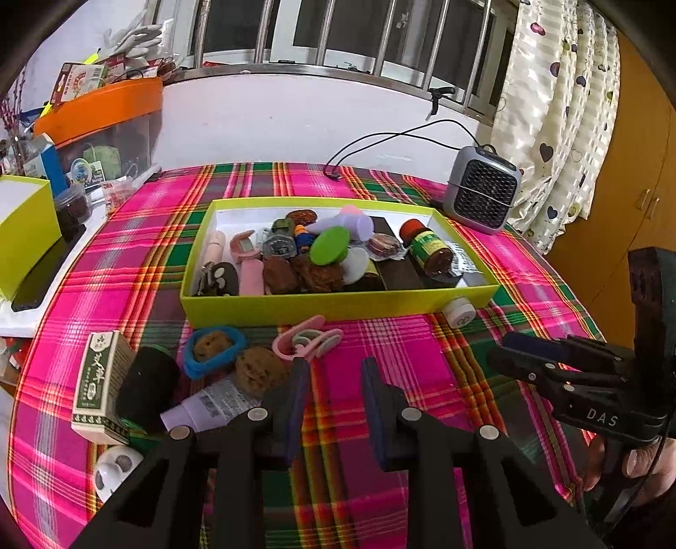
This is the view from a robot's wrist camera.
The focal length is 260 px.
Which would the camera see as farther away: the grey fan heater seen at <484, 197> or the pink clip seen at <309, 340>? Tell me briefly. the grey fan heater
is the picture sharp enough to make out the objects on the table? yes, mostly sharp
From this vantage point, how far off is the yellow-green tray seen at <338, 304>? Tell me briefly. Depth: 19 centimeters.
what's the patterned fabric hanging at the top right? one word curtain
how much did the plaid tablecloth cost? can't tell the price of the tablecloth from a photo.
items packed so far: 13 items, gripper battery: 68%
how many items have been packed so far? 13 items have been packed so far.
